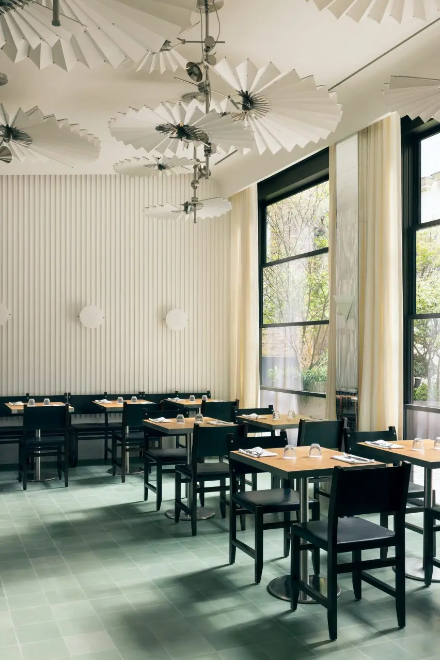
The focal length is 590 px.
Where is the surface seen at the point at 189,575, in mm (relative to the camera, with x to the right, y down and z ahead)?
(-195, 1583, 3838)

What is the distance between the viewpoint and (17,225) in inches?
320

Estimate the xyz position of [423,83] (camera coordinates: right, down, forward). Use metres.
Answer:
(1.16, -1.41, 3.40)

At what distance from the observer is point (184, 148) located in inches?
165

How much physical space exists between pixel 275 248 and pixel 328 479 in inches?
182

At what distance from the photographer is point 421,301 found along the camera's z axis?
5.56 m

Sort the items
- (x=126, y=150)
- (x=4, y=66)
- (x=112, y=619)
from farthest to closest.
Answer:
(x=126, y=150)
(x=4, y=66)
(x=112, y=619)

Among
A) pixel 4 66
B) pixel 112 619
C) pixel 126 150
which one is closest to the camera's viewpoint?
pixel 112 619

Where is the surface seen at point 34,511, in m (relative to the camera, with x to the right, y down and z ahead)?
(-1.69, 1.65, 5.40)

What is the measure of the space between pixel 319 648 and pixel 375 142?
14.8ft

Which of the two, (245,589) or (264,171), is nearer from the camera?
(245,589)

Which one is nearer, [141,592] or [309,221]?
[141,592]

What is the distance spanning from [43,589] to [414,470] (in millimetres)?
3508

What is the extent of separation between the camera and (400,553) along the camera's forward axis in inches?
121

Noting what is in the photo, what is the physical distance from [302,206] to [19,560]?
524cm

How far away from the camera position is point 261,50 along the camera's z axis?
4938mm

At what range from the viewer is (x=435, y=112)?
3574mm

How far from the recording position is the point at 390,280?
556 centimetres

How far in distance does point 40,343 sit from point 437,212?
212 inches

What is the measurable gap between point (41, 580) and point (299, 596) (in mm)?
1618

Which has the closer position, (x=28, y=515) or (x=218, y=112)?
(x=218, y=112)

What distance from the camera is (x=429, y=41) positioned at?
472cm

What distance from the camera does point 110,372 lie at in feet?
27.6
